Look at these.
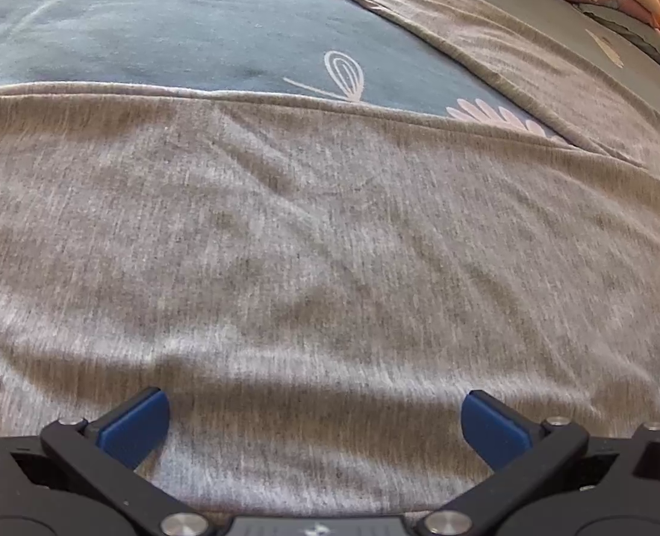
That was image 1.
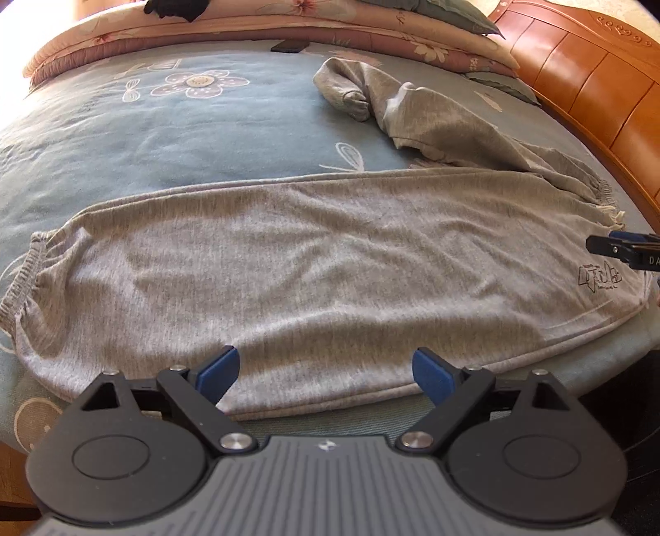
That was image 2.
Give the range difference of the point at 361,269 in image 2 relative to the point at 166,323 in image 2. 50 mm.
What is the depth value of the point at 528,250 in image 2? 288 mm.
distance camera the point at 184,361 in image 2 162 mm.
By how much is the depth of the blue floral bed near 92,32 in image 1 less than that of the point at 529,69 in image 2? 701 mm.
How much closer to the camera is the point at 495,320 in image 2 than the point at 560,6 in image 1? 515 mm.
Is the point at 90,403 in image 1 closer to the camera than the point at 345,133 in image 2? Yes.
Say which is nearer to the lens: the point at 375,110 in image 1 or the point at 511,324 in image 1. The point at 511,324 in image 1.
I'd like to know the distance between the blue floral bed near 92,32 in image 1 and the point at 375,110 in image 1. 199 mm.
